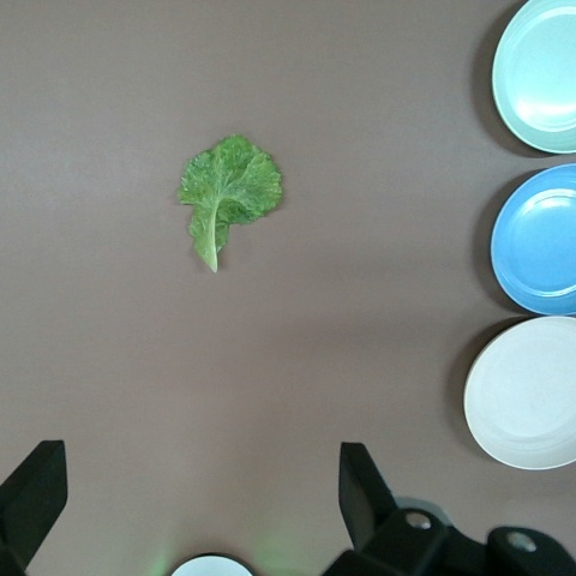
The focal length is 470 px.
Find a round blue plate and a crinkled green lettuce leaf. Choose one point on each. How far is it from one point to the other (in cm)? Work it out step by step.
Round blue plate: pixel (555, 240), depth ≈ 61.7 cm
Crinkled green lettuce leaf: pixel (228, 192), depth ≈ 59.7 cm
Offset in the image plane ≈ 44.1 cm
Depth offset = 61.7 - 59.7 = 2.0 cm
Distance = √(offset in the image plane² + depth offset²) = √(44.1² + 2.0²) = 44.1 cm
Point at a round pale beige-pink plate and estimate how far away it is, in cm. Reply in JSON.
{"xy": [538, 391], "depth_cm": 65.4}
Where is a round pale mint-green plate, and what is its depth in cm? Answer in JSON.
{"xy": [556, 72], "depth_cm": 57.3}
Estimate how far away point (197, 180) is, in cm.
60.3
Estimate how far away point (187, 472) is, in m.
0.681
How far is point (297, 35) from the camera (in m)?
0.575
